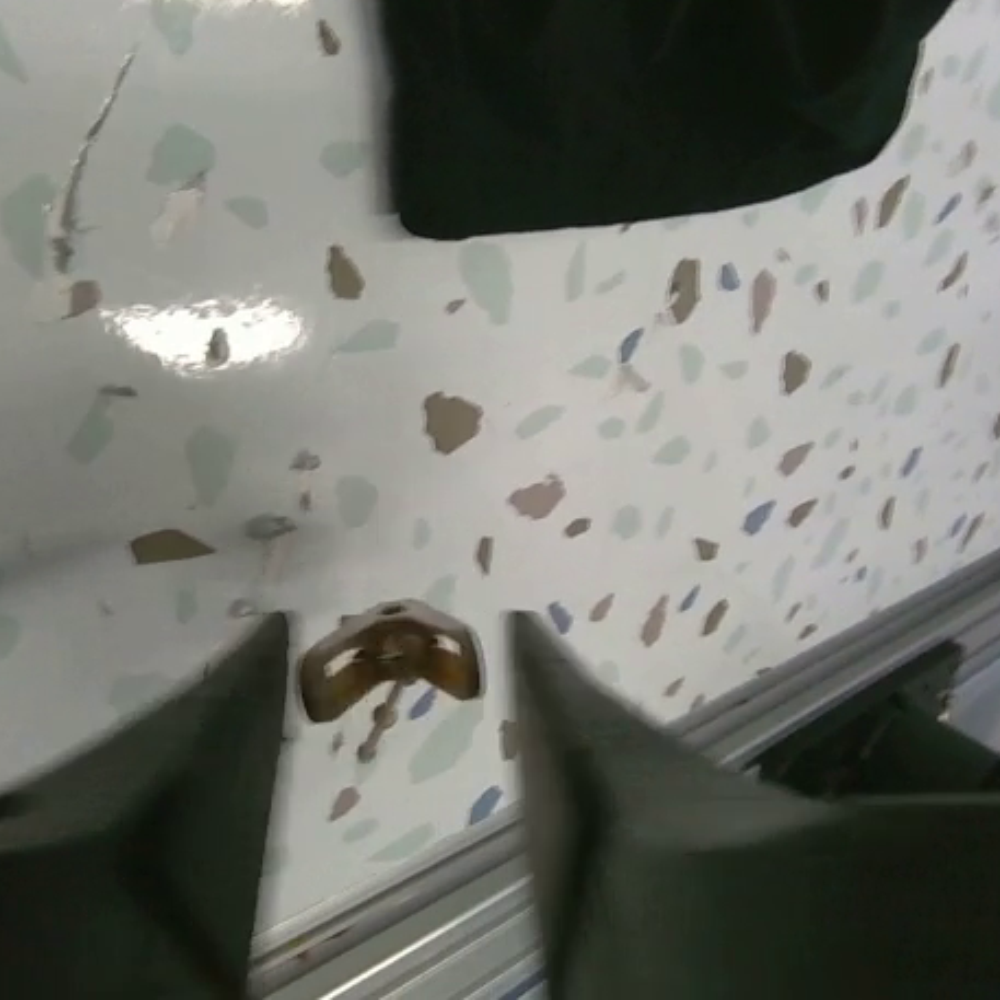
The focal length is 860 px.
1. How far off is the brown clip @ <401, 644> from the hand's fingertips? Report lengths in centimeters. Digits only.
0.4
